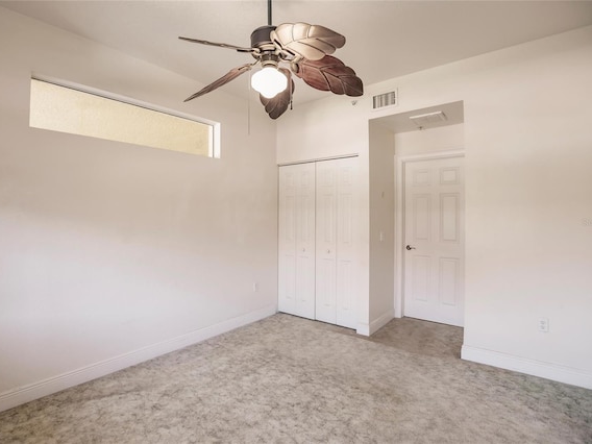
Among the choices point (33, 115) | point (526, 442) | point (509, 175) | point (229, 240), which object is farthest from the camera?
point (229, 240)

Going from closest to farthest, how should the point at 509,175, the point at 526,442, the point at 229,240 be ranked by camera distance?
1. the point at 526,442
2. the point at 509,175
3. the point at 229,240

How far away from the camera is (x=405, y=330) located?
376 cm

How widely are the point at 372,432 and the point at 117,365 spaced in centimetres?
220

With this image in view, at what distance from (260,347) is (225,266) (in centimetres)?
102

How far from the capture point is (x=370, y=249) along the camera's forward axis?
366cm

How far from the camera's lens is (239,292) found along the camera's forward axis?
3892mm

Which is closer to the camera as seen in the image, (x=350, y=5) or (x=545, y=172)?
(x=350, y=5)

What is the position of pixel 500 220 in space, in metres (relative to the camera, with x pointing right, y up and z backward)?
(1.83, 0.01, -2.88)

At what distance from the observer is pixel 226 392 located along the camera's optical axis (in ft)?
7.92

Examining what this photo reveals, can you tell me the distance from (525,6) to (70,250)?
3.89m

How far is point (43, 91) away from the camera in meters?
2.43

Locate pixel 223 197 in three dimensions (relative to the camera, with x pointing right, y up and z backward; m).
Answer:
(-0.87, 0.29, -3.70)

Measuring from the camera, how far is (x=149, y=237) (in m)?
2.98

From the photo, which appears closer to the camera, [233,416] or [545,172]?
[233,416]

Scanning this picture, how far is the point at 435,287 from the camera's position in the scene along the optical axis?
13.3 feet

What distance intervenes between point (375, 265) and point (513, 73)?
2268mm

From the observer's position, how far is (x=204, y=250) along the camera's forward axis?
3486 mm

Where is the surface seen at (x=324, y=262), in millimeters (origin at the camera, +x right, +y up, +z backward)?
(368, -524, -4109)

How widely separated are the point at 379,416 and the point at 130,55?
364 centimetres

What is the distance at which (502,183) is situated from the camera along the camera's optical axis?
9.44 feet

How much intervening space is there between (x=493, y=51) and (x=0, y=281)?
174 inches

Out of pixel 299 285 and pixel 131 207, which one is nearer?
pixel 131 207
